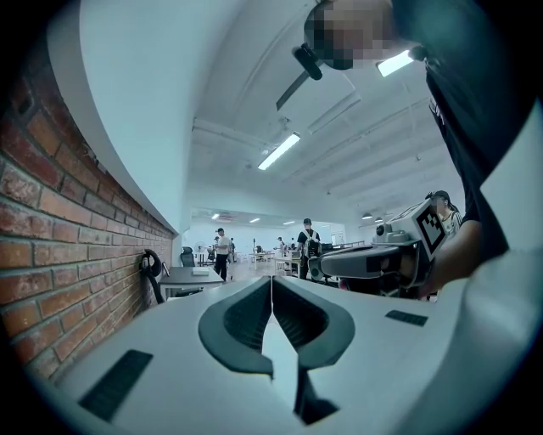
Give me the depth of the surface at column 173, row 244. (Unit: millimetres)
2327 millimetres

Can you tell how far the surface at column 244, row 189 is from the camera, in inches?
139.8 inches

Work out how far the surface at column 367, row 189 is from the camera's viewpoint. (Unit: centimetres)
463.0 centimetres

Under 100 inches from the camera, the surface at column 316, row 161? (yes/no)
no

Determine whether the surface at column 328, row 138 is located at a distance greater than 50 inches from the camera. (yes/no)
yes

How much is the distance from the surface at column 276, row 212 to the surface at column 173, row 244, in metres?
2.889 metres

